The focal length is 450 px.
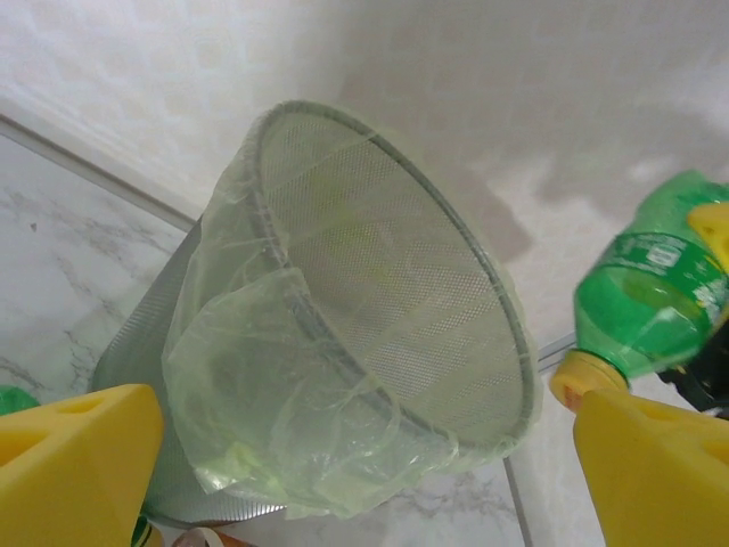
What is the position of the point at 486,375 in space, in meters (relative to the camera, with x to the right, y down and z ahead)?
(0.098, 0.082, 0.351)

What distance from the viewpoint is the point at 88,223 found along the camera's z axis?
46.2 cm

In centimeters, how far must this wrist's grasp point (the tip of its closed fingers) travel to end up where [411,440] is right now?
10.9

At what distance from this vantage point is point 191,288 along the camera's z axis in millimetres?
231

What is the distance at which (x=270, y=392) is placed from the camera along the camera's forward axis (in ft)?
0.61

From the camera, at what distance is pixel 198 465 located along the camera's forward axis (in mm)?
259

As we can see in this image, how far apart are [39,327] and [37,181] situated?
6.47 inches

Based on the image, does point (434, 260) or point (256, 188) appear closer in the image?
point (256, 188)

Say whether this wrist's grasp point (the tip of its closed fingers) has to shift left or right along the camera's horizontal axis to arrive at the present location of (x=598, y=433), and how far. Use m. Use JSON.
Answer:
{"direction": "right", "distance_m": 0.045}

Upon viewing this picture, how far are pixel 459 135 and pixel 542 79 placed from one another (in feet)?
0.33

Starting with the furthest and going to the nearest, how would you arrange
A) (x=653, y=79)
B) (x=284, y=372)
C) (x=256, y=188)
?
1. (x=653, y=79)
2. (x=256, y=188)
3. (x=284, y=372)

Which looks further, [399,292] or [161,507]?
[399,292]

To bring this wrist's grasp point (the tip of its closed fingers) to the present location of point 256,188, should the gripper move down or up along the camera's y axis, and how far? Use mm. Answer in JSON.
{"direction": "up", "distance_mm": 68}

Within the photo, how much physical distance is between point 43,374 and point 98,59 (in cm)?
30.1

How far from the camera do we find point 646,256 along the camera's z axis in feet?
0.72

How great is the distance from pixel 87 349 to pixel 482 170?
466 mm

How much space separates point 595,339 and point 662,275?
44mm

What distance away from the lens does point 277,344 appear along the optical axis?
0.18 m

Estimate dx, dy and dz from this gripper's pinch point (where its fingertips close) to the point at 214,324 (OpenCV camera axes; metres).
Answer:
(-0.063, -0.008, 0.092)

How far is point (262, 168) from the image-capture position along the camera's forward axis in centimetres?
22.4

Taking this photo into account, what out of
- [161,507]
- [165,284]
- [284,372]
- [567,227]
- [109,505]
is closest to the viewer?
[109,505]

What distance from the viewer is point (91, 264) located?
17.32 inches

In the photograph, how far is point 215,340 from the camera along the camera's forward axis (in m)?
0.19

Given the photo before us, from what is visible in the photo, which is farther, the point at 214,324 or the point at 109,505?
the point at 214,324

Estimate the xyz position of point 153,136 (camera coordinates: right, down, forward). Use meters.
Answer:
(-0.235, -0.152, 0.496)

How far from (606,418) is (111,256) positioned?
488 mm

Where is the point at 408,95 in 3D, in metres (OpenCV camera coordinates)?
(0.048, -0.189, 0.476)
